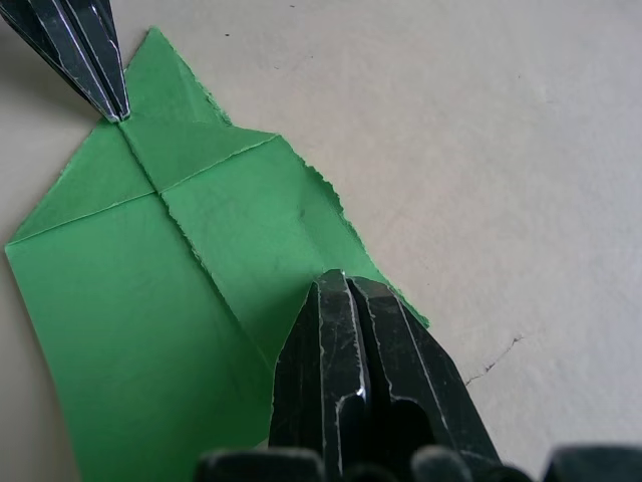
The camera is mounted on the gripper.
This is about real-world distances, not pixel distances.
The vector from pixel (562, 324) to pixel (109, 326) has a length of 12.0 centimetres.
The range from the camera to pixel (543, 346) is 10.4 centimetres.
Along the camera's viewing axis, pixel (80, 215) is 11.1 centimetres out.
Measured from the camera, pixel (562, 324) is 10.8 centimetres away.
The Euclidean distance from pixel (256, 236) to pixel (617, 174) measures 12.5 centimetres.
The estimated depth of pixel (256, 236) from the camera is 11.1 centimetres.
